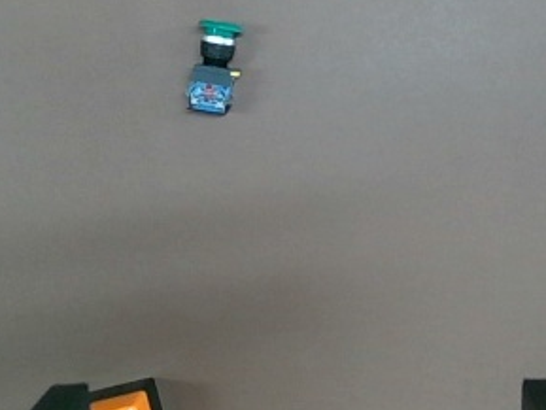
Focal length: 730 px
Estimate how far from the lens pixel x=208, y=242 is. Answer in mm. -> Its depth is about 676mm.
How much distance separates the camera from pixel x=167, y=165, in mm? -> About 668mm from the camera.
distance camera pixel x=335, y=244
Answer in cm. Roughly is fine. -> Depth: 67cm.
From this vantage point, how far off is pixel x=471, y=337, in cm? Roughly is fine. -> 67cm, roughly.
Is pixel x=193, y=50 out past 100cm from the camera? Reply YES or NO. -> NO
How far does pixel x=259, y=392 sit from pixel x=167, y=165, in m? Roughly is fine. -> Roughly 0.22m in a straight line.
